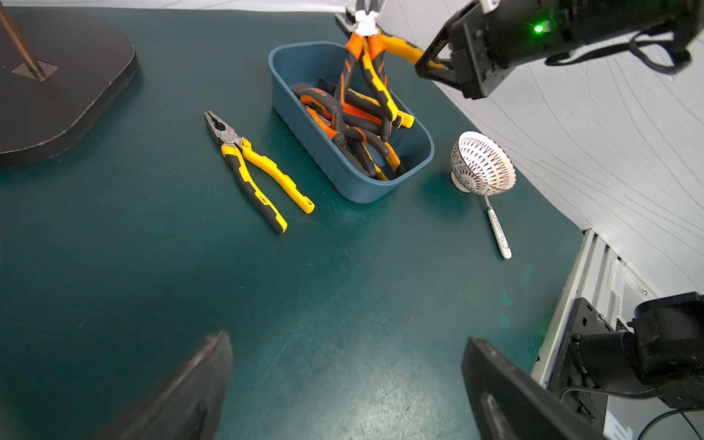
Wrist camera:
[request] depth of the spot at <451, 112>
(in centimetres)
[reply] The distance from the camera to the spot at <451, 112> is 55.5 centimeters.
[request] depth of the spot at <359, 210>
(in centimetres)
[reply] The distance from the camera to the spot at <359, 210> is 33.6 centimeters.
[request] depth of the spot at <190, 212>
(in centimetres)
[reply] The distance from the camera to the spot at <190, 212> is 25.7 centimeters.
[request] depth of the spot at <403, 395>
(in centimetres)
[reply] The distance from the camera to the spot at <403, 395> is 24.7 centimeters.
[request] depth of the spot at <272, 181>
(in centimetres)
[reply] The distance from the camera to the spot at <272, 181> is 30.9 centimeters.
